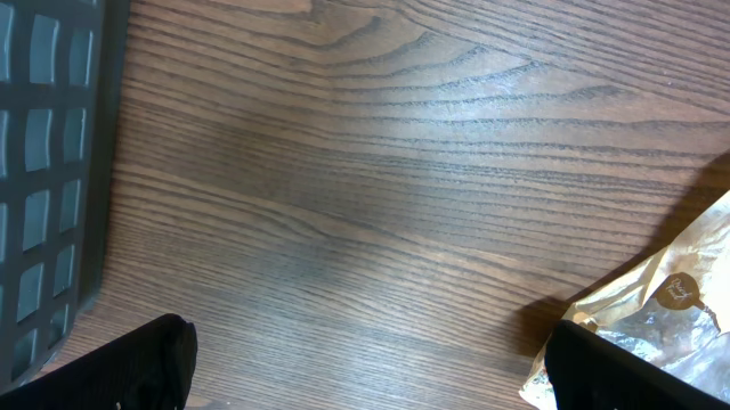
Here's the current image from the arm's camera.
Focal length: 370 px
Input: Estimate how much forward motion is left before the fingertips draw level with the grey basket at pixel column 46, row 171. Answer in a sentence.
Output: To be level with the grey basket at pixel column 46, row 171, the gripper must still advance 0.081 meters.
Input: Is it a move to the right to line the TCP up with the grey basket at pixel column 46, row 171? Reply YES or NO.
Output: NO.
